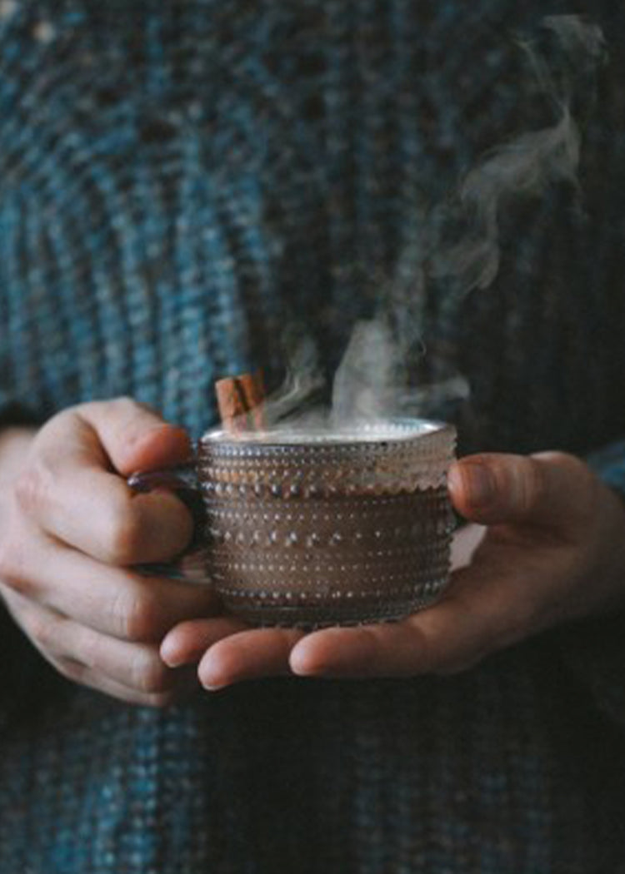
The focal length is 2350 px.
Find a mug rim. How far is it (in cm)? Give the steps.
Pixel: (335, 439)
Edge pixels: (197, 442), (454, 429)
Span in pixels = sqrt((454 - 197)**2 + (442 - 429)**2) = 257 px
Actual span ~ 9.2 cm
Depth = focal length * actual span / span in pixels = 2350 * 9.2 / 257 = 84.1 cm
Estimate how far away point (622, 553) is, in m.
0.958
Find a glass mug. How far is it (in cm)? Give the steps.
Pixel: (317, 521)
Edge pixels: (137, 489), (452, 516)
Span in pixels = sqrt((452 - 137)**2 + (516 - 489)**2) = 316 px
Actual span ~ 11.1 cm
Depth = focal length * actual span / span in pixels = 2350 * 11.1 / 316 = 82.5 cm
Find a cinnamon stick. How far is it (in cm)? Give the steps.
Pixel: (241, 402)
Edge pixels: (241, 374), (242, 433)
Span in pixels = sqrt((242 - 241)**2 + (433 - 374)**2) = 59 px
Actual span ~ 2.2 cm
Depth = focal length * actual span / span in pixels = 2350 * 2.2 / 59 = 87.6 cm
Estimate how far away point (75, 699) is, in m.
1.024
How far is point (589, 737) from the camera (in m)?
1.000
